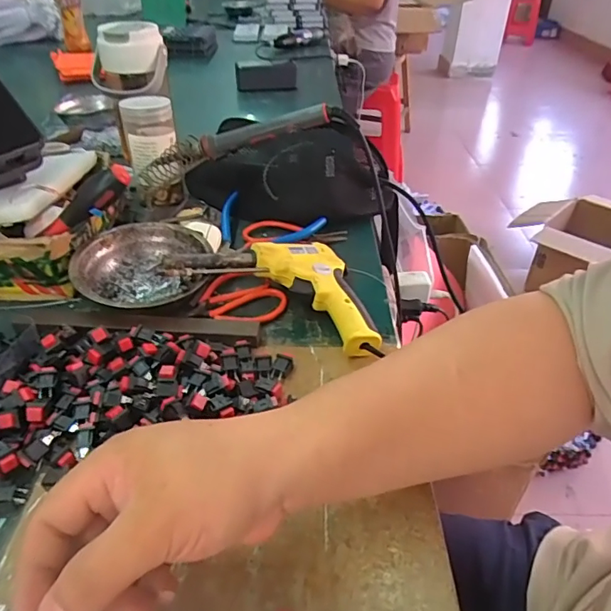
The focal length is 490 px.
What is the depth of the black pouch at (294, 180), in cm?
60.9
